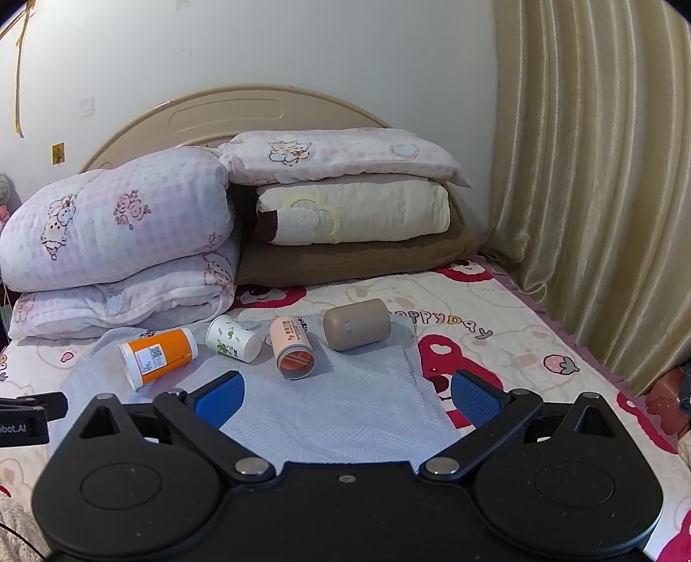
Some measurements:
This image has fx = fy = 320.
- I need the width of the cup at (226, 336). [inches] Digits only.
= 2.2
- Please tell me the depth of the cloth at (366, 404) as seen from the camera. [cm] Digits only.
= 44.7
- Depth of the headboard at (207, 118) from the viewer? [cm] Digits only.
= 87.5
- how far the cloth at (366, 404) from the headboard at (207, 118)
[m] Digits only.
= 1.000
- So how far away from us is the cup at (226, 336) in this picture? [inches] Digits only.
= 20.0
